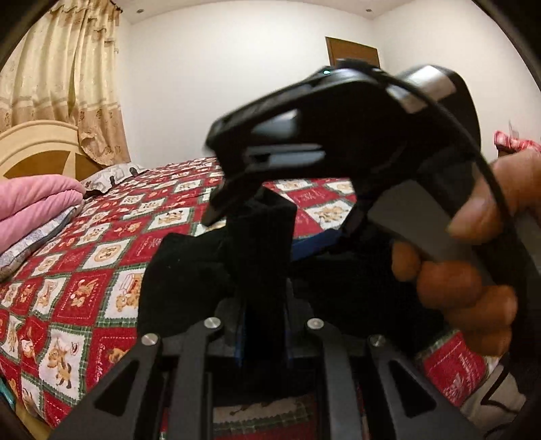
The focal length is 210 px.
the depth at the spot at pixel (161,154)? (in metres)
about 1.893 metres
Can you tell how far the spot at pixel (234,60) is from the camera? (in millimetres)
about 1693 millimetres
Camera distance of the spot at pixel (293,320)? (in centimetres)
about 8.4 centimetres
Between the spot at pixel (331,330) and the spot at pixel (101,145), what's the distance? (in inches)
about 66.8 inches
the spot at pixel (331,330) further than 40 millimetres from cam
yes
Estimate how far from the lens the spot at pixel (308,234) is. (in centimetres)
about 25.7 centimetres
